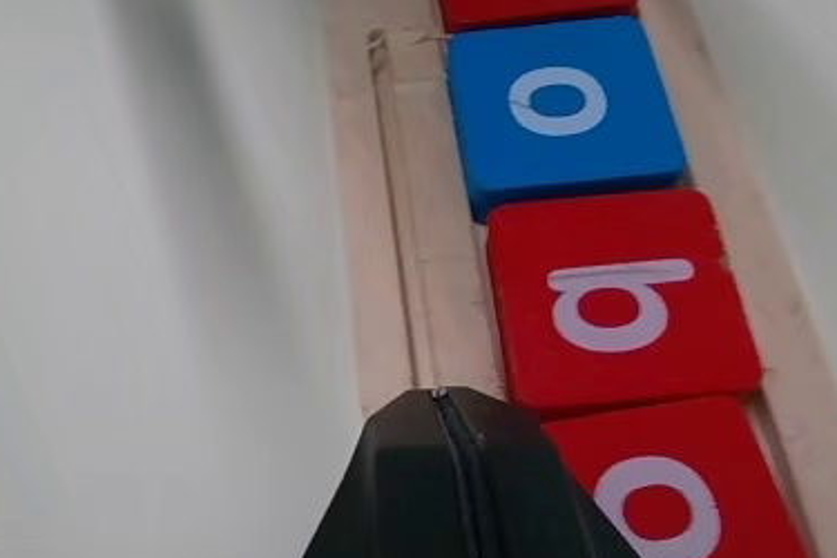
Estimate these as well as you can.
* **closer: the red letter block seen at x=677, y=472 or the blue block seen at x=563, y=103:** the red letter block
